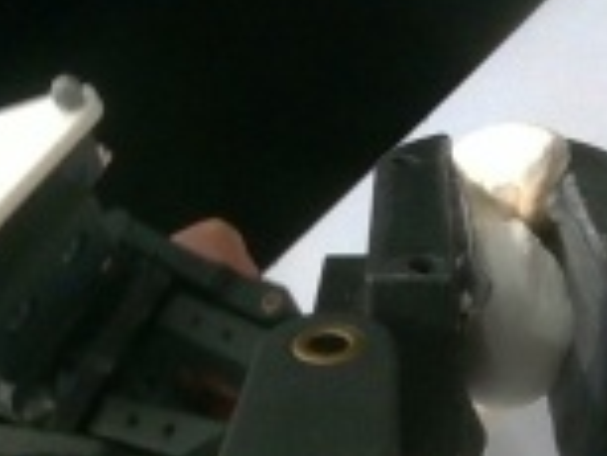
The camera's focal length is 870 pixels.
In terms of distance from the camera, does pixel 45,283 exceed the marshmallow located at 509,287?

Yes.

